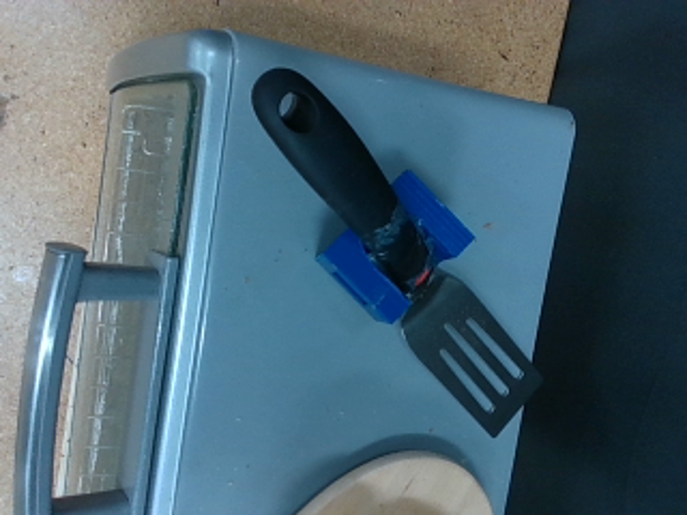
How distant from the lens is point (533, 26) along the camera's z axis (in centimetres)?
59.4

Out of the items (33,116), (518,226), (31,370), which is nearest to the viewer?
(31,370)

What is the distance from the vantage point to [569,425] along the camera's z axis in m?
0.52

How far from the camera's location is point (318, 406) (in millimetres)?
306

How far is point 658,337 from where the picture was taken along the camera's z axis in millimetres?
462

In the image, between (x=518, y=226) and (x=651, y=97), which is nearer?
(x=518, y=226)

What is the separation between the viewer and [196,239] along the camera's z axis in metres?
0.28

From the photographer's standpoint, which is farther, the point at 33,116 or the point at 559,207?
the point at 33,116

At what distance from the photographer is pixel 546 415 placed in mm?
541

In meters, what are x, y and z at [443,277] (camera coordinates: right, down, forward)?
(0.043, 0.011, 0.314)

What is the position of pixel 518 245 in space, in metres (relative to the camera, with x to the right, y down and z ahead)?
(0.083, -0.005, 0.331)

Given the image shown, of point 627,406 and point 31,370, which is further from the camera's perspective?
point 627,406

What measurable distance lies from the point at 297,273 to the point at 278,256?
12mm

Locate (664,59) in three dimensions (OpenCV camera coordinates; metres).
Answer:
(0.234, -0.148, 0.498)

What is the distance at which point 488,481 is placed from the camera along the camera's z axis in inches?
13.62

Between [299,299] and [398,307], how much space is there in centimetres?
5.6

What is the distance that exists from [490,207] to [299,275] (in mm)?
101

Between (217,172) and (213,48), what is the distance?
5.0 cm

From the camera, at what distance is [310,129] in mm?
224

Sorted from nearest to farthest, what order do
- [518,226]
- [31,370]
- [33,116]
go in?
[31,370], [518,226], [33,116]

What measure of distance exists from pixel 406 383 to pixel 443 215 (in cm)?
9.9

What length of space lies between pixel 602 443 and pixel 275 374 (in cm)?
30.2

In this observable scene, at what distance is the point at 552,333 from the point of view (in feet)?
1.81
